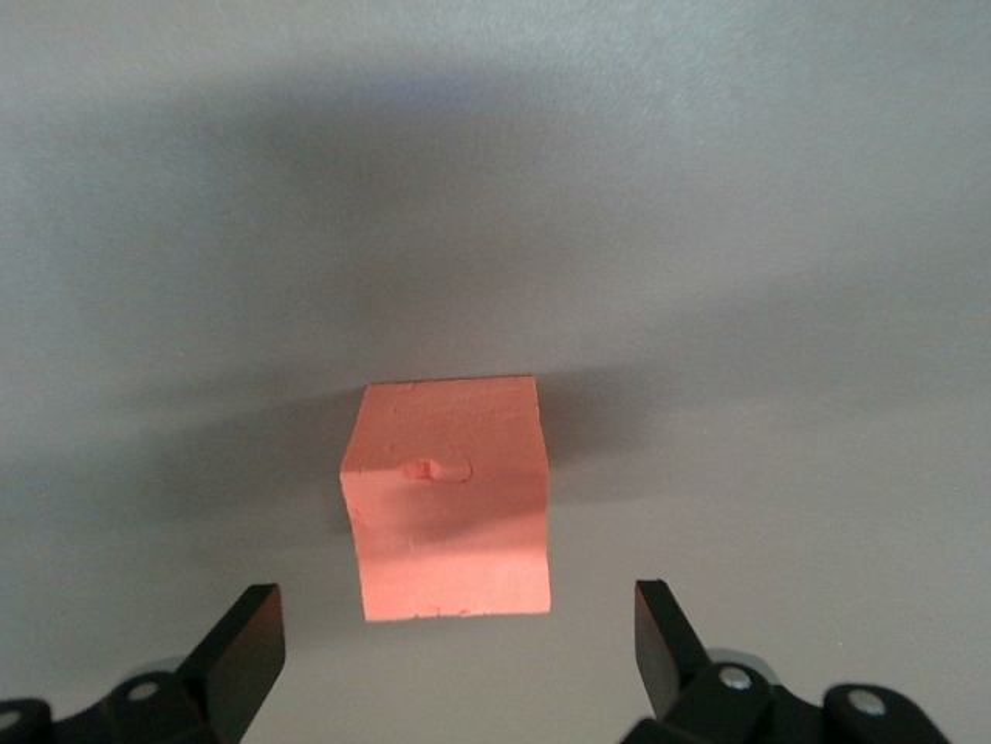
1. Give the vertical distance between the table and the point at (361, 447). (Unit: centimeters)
4.2 cm.
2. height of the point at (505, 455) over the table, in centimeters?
4.8 cm.
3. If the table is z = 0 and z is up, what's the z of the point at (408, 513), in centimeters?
5.6 cm.
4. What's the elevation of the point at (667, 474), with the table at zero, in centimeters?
0.0 cm.
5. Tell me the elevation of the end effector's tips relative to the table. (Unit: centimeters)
8.4 cm.
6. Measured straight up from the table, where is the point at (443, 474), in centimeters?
5.5 cm.
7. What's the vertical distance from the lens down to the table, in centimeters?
20.5 cm.
